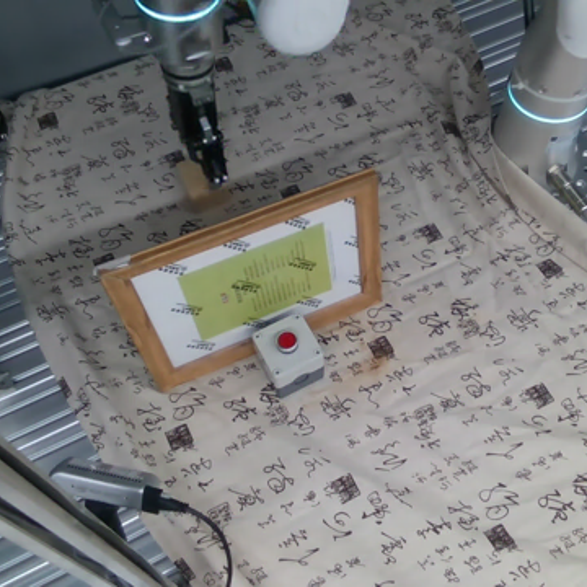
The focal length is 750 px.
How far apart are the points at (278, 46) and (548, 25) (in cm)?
36.7
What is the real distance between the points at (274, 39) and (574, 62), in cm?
41.4
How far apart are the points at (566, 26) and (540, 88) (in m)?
0.120
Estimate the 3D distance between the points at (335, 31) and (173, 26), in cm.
19.9
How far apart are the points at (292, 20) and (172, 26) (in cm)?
17.9
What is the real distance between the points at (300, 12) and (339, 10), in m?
0.046
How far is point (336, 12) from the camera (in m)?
0.798
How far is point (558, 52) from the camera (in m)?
0.974
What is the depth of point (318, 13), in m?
0.789
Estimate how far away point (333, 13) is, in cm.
79.7
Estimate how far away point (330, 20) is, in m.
0.802
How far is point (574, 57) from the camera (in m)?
0.974
